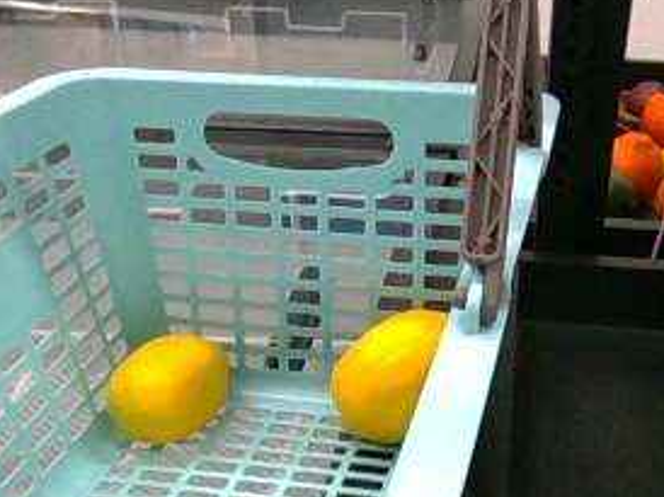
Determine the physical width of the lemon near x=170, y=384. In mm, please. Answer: Around 64 mm, I'd say.
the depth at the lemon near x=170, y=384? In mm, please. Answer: Somewhere near 529 mm.
